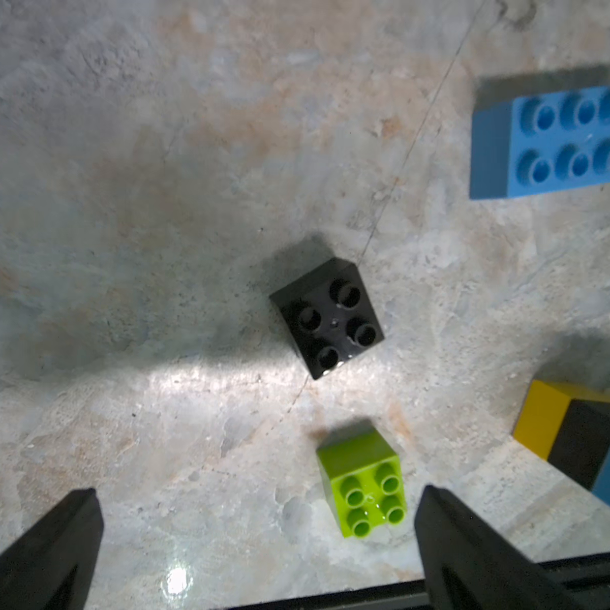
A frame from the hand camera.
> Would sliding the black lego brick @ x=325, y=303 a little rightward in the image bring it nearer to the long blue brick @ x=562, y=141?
Yes
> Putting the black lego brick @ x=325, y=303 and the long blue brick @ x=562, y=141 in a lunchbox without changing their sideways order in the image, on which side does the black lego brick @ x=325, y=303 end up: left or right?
Left
